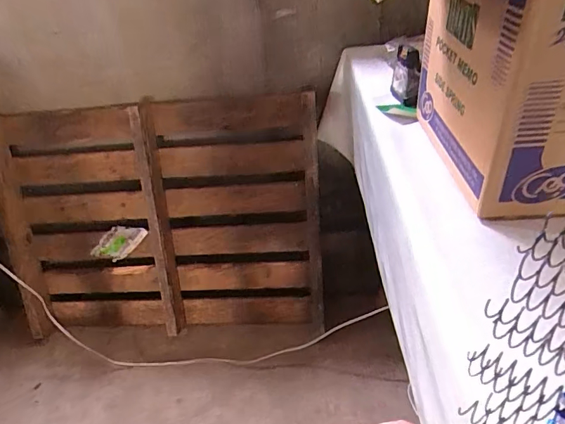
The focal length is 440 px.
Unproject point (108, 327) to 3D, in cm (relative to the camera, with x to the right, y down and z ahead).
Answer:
(-60.1, 39.8, 148.1)

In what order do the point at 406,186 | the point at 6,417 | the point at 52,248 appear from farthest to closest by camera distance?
1. the point at 52,248
2. the point at 6,417
3. the point at 406,186

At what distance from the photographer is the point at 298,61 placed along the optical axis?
1249 millimetres

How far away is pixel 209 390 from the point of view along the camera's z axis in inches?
48.49

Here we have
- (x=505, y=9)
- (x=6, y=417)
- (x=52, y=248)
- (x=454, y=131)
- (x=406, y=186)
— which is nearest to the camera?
(x=505, y=9)

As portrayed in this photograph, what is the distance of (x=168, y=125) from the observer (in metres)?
1.254

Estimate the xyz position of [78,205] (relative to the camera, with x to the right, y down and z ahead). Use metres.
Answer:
(-0.638, -0.019, 1.370)

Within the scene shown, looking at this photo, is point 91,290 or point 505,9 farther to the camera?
point 91,290

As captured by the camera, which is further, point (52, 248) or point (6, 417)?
point (52, 248)

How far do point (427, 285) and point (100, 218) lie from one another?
1088 mm

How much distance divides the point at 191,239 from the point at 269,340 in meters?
0.402

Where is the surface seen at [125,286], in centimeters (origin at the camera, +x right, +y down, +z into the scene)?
(-52.2, 24.9, 143.9)

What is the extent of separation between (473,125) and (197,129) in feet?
2.965

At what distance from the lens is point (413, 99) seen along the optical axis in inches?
29.82

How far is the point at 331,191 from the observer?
1.366m

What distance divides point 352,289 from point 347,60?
0.647 metres

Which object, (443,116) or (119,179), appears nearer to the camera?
(443,116)

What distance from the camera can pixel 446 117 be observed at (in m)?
0.589

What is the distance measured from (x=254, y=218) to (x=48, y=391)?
2.693 ft

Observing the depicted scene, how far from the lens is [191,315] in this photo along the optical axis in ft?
4.703

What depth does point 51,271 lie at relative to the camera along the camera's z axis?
1.454 metres

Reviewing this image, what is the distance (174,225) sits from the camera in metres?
1.372

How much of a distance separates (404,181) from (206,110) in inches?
27.64
